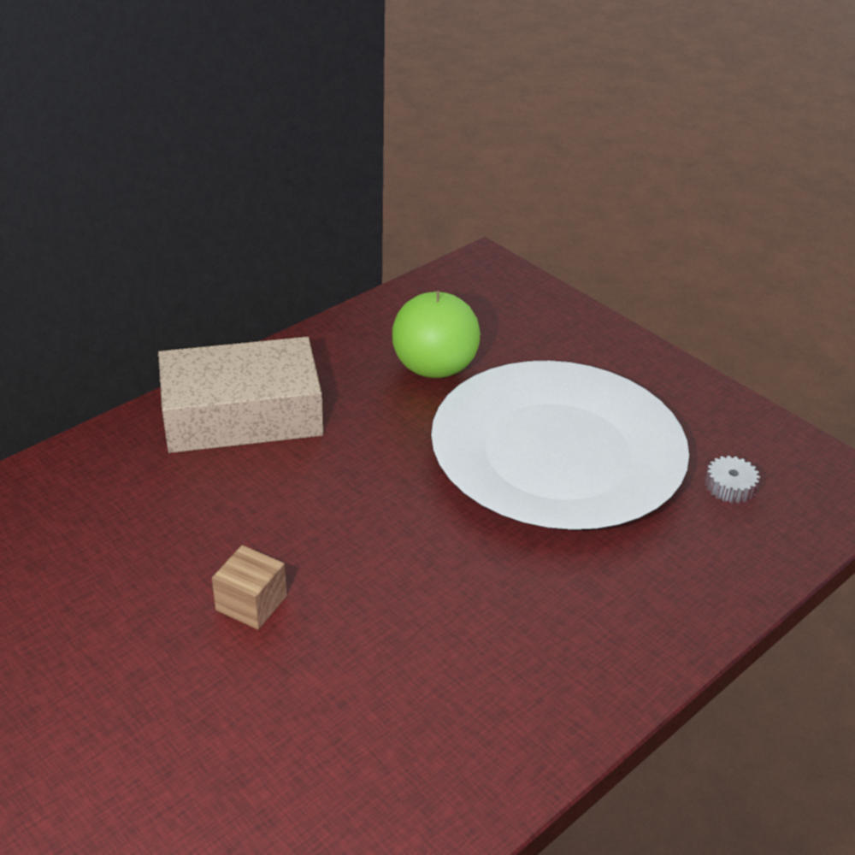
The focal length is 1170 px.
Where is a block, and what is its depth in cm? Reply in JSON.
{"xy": [250, 586], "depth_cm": 81.6}
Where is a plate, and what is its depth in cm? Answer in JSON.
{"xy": [560, 445], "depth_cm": 99.3}
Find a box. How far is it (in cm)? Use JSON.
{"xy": [239, 394], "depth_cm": 96.2}
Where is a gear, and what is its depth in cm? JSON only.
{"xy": [732, 480], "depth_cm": 95.0}
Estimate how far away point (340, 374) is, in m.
1.065
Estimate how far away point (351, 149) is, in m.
1.311
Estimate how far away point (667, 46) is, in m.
3.375
